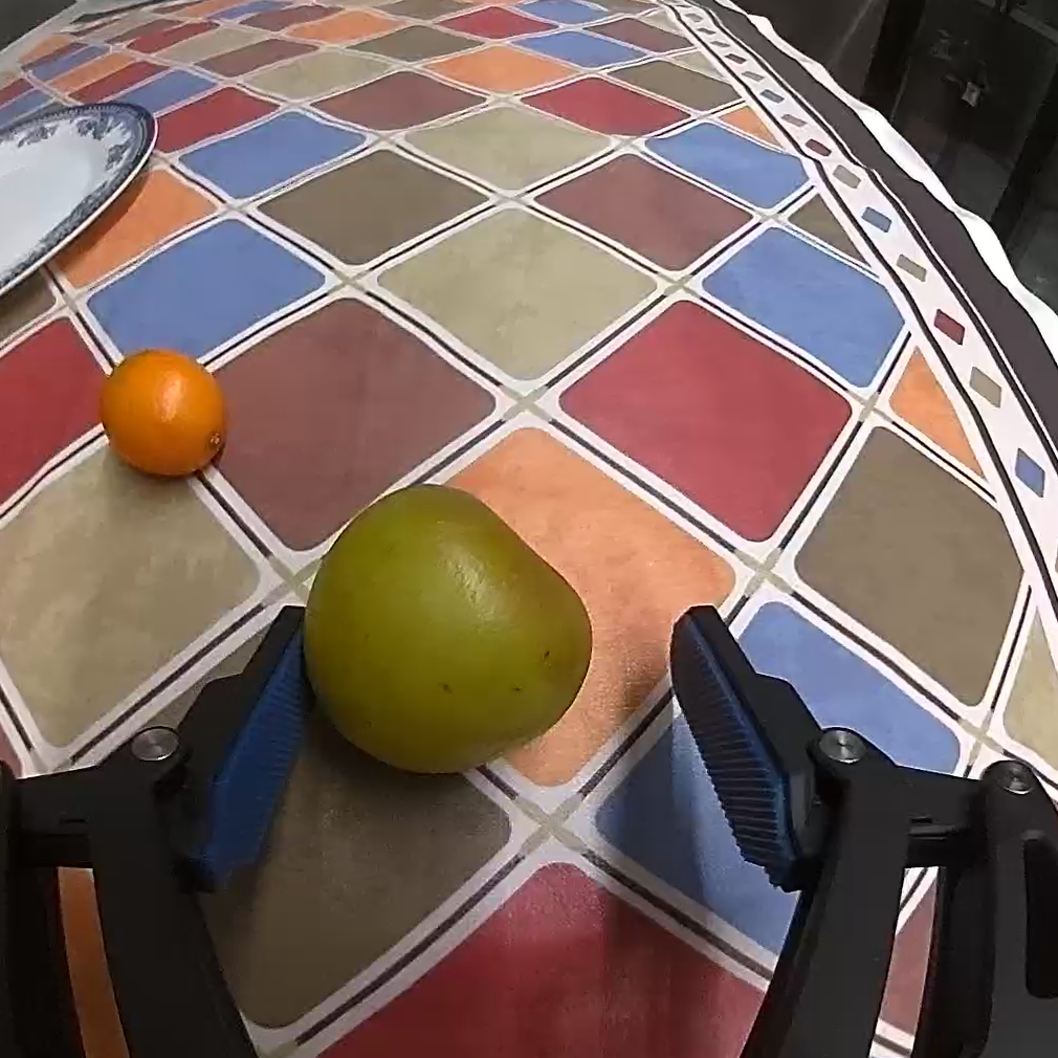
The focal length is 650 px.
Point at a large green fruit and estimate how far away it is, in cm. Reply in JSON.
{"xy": [449, 645], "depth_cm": 8.5}
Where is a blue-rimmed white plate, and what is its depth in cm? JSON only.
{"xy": [19, 192], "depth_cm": 24.4}
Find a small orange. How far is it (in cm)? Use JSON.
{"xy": [159, 404], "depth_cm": 13.4}
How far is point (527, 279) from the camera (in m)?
0.202
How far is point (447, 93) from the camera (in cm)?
29.9
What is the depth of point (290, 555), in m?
0.139
